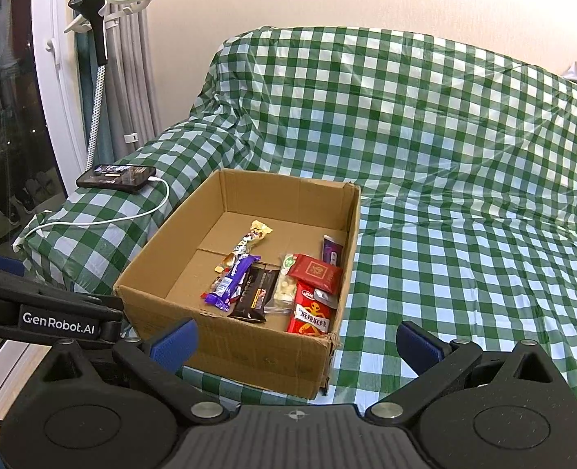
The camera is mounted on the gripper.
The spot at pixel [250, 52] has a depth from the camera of 29.3 in.
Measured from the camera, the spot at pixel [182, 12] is 32.8 in away.
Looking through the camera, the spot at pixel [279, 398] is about 13.9 in away.
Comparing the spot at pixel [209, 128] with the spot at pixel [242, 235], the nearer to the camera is the spot at pixel [242, 235].
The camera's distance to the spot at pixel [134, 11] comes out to 23.7 in.
